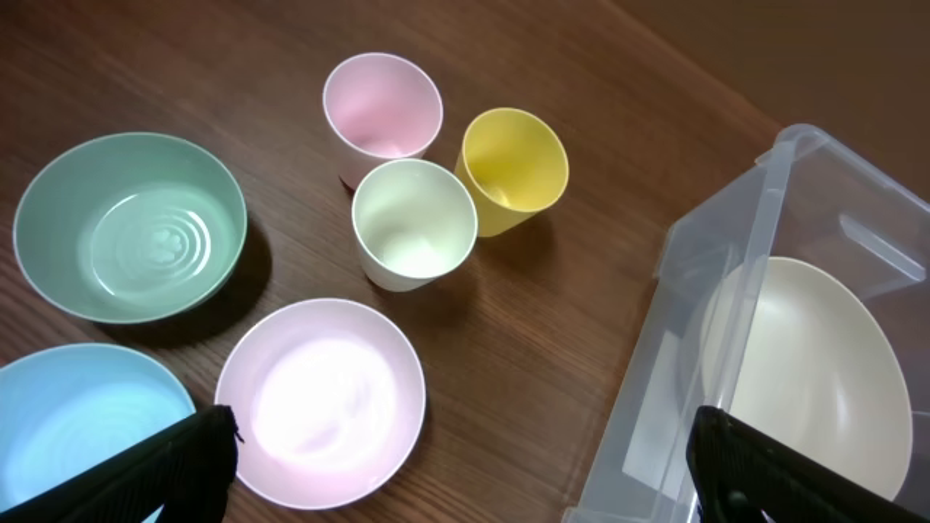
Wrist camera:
> If you ran np.flipud on the photo, which side would the blue bowl at (92, 397) appear on, right or left?
(1) right
(2) left
2
> Compared with the spot now at the image centre, does the blue bowl at (92, 397) slip out of the picture later or earlier when the camera turns left?
(1) earlier
(2) later
2
